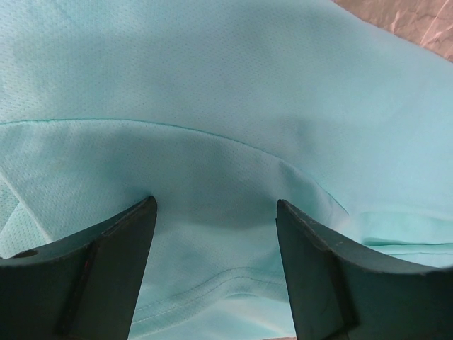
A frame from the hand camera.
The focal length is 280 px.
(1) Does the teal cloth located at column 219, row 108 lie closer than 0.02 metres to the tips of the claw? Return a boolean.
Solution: false
